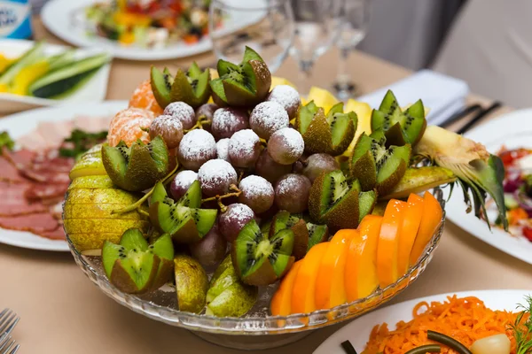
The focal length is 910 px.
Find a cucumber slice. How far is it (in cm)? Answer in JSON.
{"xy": [67, 78], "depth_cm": 107.9}
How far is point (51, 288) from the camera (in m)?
0.760
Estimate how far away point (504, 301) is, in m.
0.707
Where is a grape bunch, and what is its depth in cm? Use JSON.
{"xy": [242, 161], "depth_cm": 65.2}
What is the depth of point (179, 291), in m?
0.610
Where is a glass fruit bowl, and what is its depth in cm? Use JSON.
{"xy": [258, 315], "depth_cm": 62.7}
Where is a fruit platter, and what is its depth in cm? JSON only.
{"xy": [265, 200], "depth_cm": 64.2}
